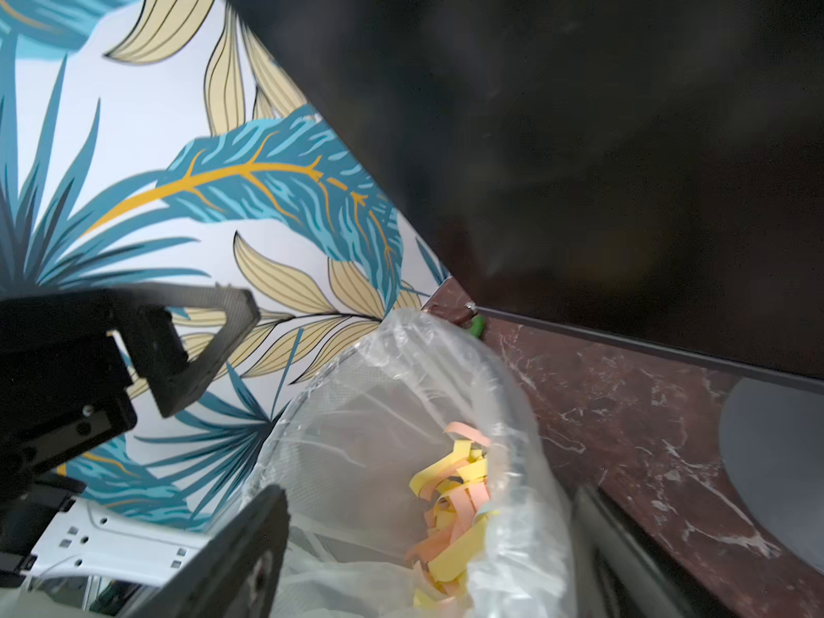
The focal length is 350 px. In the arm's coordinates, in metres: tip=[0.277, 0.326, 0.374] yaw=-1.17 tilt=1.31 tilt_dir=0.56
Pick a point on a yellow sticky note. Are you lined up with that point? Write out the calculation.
Yellow sticky note: at (462, 445)
Spot straight below the gripper: (534, 571)
Offset right in the picture ≈ -0.114 m
Offset up in the picture ≈ 0.154 m
Picture right, in the arm's axes = (cos(yaw), sin(yaw)) = (cos(-1.17), sin(-1.17)) = (0.390, -0.921)
Picture up, in the arm's axes = (-sin(yaw), cos(yaw)) = (0.921, 0.390)
Move = offset right · picture right + offset up · picture up = -0.114 · (0.390, -0.921) + 0.154 · (0.921, 0.390) = (0.097, 0.165) m
Goal = tip + move = (0.277, 0.326) + (0.097, 0.165) = (0.374, 0.491) m
Distance to move = √(0.097² + 0.165²) = 0.191 m
Lined up (within 0.02 m)? 0.191 ≥ 0.02, so no
